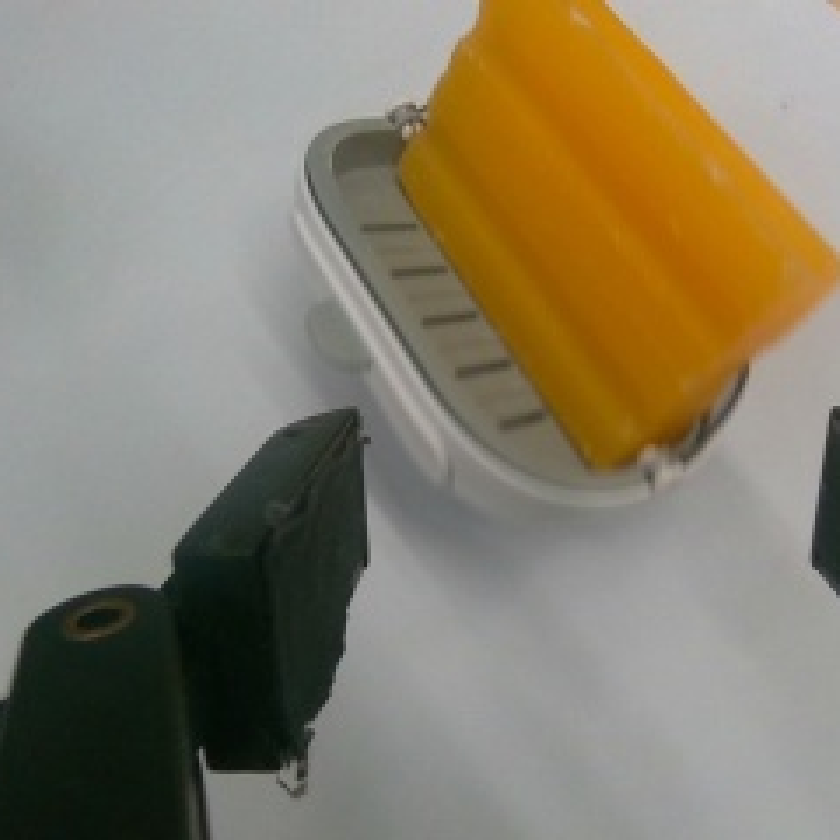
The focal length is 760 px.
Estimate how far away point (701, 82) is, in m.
0.281
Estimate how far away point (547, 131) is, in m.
0.180
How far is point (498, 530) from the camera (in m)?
0.212
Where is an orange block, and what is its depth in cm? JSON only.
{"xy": [638, 257], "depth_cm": 17.2}
